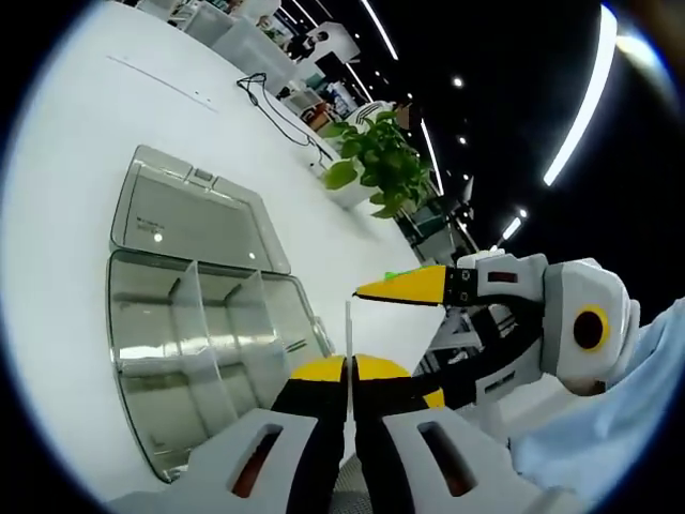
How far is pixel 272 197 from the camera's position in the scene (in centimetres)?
34.5

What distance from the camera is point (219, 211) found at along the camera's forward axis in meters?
0.190

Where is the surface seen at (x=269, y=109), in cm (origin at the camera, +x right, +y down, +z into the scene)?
(-26.9, -49.7, 61.8)

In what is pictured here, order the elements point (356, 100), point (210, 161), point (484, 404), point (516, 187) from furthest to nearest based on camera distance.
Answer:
1. point (356, 100)
2. point (516, 187)
3. point (210, 161)
4. point (484, 404)

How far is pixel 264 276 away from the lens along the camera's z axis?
17.5 centimetres

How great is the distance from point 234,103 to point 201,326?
0.554 meters

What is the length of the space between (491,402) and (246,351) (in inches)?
7.29

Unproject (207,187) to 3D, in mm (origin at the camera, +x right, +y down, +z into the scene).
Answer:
(-140, -67, 185)

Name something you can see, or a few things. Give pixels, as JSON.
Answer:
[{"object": "thin clear divider", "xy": [348, 327]}, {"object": "open plastic box", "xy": [151, 402]}]

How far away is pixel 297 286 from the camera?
19.9cm

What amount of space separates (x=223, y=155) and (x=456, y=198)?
2.137 m

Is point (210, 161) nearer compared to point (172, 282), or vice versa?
point (172, 282)

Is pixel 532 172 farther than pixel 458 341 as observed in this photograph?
Yes

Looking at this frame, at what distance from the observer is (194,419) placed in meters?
0.089

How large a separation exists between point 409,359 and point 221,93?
75.9 cm

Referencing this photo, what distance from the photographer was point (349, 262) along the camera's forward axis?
472 millimetres

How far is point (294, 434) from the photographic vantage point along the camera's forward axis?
47mm

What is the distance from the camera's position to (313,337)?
7.22 inches
